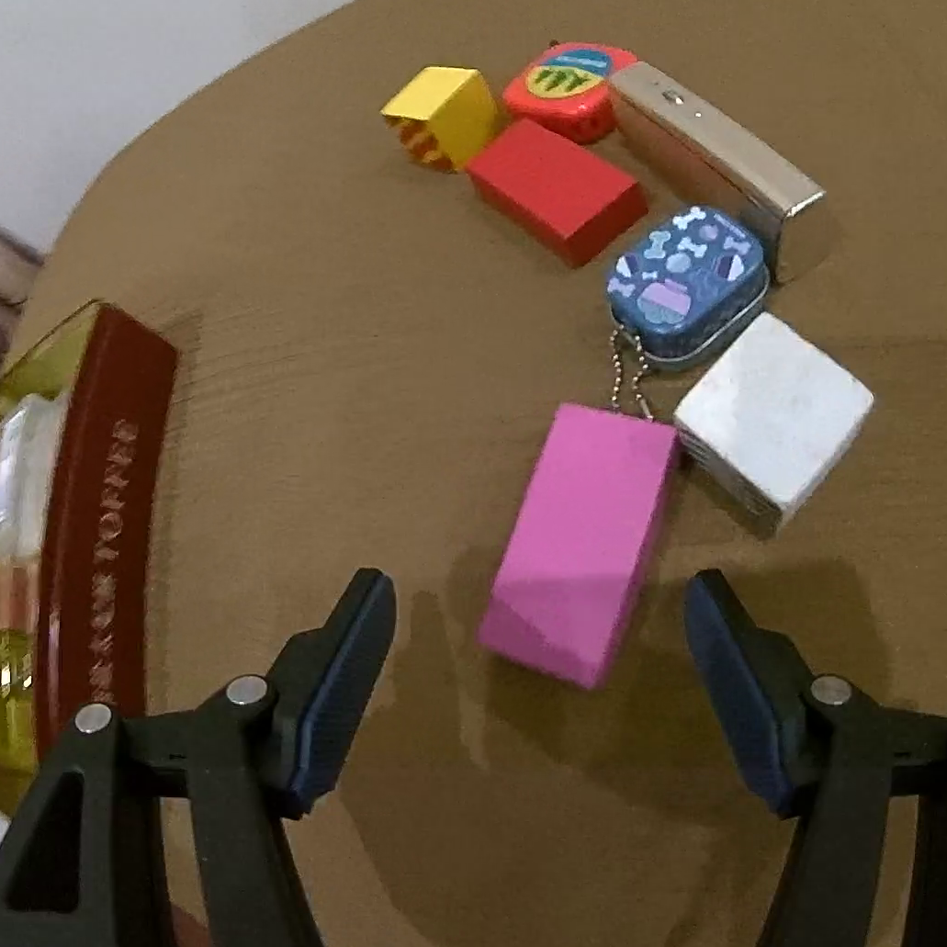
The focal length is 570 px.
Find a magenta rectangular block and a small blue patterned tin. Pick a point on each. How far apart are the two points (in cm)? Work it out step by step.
Magenta rectangular block: at (565, 588), depth: about 12.2 cm
Small blue patterned tin: at (693, 281), depth: about 13.0 cm
Offset across the image: about 7.7 cm
Depth offset = 13.0 - 12.2 = 0.8 cm
Distance = sqrt(offset across the image^2 + depth offset^2) = sqrt(7.7^2 + 0.8^2) = 7.7 cm
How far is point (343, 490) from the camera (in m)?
0.175
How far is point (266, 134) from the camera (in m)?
0.305
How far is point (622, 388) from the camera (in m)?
0.151
